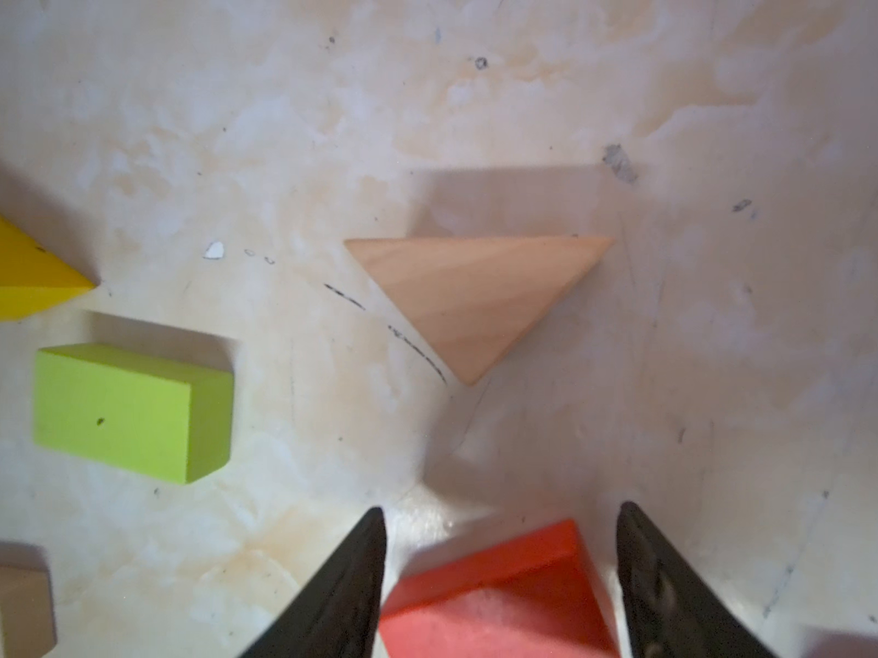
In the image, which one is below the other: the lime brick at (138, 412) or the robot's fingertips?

the robot's fingertips

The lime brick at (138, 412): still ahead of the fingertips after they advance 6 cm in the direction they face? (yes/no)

no

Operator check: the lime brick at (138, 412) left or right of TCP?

left

